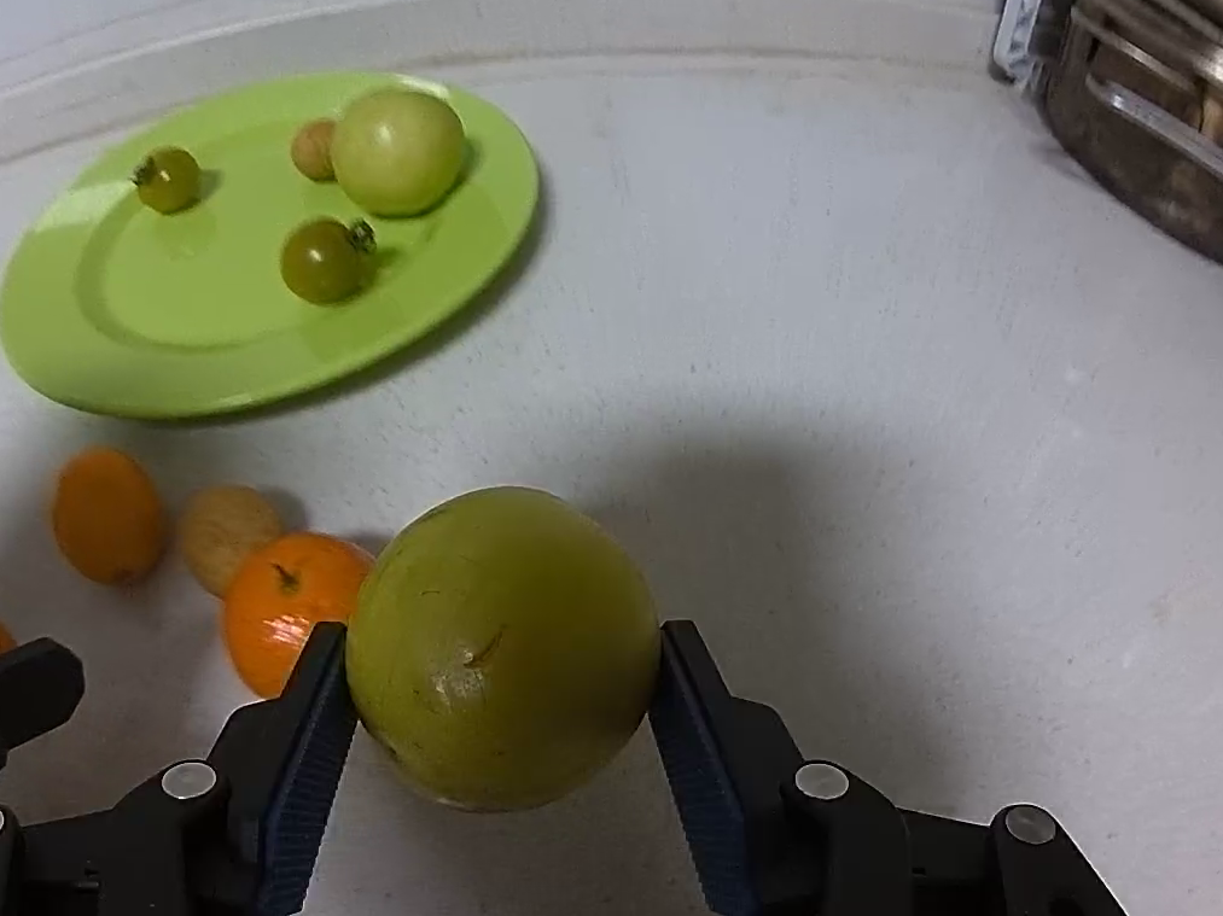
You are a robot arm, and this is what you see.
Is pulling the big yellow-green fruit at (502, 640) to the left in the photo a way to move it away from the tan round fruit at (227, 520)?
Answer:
No
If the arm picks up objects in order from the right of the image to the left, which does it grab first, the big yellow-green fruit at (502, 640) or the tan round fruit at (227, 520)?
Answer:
The big yellow-green fruit
